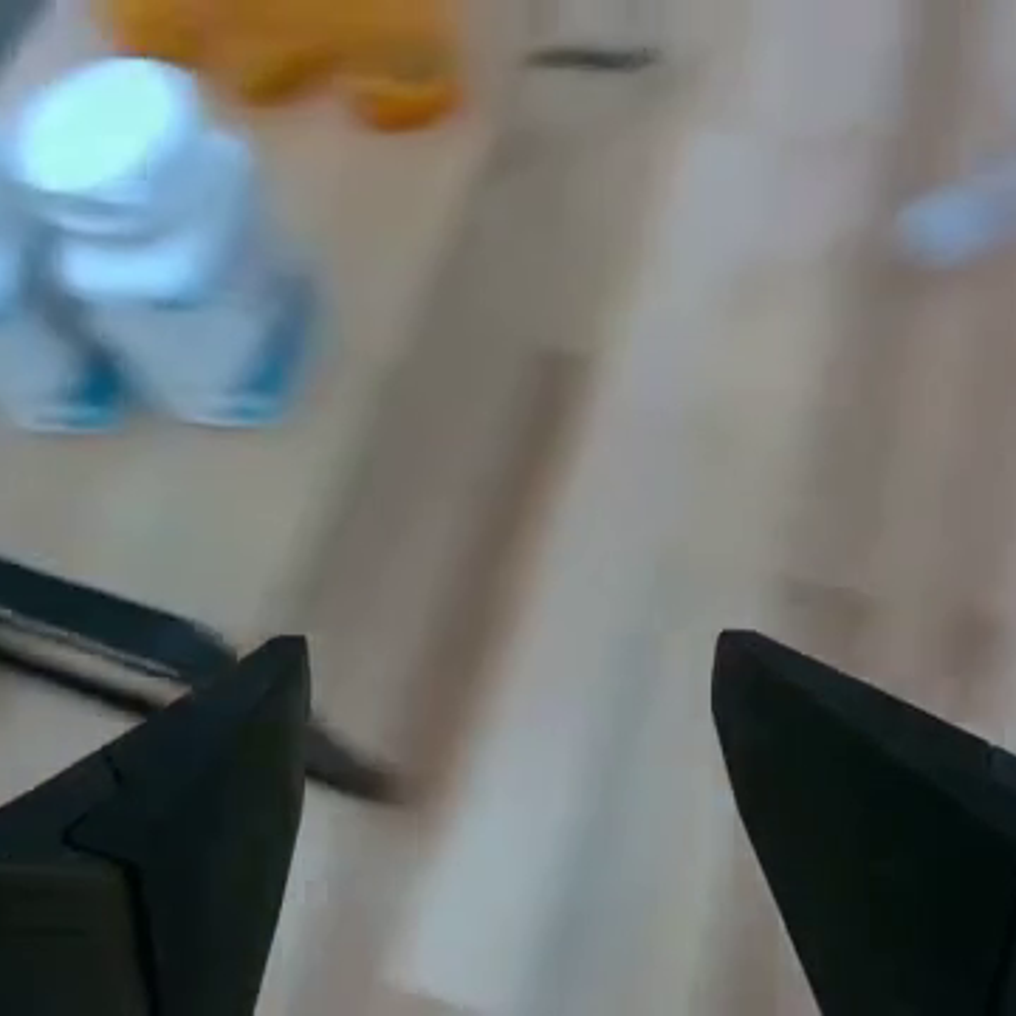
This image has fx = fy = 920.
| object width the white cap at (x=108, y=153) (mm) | 39 |
